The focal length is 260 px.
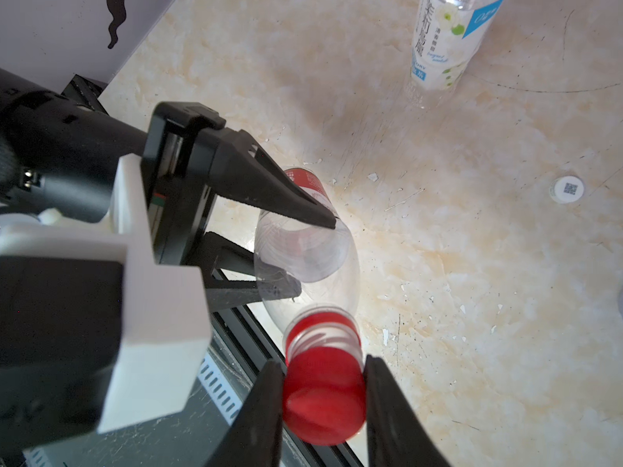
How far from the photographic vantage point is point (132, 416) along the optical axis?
71 mm

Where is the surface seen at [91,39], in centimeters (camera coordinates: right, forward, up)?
(-39.2, 47.2, 32.3)

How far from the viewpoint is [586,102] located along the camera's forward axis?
297mm

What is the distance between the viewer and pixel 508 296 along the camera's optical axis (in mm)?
319

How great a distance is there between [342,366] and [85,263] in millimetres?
78

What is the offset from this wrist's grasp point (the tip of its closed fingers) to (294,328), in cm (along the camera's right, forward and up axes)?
(-1.1, 0.6, 1.3)

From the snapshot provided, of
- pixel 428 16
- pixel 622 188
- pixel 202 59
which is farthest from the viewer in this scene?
pixel 202 59

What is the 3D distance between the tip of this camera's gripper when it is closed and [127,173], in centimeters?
10.4

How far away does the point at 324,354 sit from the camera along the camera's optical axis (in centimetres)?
8.8

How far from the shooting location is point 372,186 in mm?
360

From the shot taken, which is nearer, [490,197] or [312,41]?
[490,197]

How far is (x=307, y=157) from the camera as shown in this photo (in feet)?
1.257

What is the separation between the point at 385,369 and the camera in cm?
8.6

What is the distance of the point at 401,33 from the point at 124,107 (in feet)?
1.534

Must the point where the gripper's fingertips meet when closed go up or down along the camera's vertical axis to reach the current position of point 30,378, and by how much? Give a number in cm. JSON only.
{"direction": "up", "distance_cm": 2.2}

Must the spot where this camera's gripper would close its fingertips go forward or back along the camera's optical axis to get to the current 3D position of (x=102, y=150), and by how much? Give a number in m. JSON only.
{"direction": "forward", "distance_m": 0.028}

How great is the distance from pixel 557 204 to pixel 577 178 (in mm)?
33

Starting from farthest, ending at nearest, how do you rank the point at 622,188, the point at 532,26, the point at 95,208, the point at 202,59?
1. the point at 202,59
2. the point at 532,26
3. the point at 622,188
4. the point at 95,208

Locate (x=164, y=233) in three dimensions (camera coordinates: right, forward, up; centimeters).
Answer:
(-7.0, 12.8, 0.0)

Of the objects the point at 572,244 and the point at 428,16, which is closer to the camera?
the point at 428,16

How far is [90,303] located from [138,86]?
1.733 feet

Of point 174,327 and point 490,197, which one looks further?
point 490,197

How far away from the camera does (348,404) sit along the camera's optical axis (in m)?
0.084

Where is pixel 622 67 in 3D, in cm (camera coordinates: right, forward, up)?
(37.0, 28.8, 18.3)

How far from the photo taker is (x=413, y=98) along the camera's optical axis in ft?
1.134

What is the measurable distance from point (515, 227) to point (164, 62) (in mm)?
583

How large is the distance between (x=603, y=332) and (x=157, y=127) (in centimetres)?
47.0
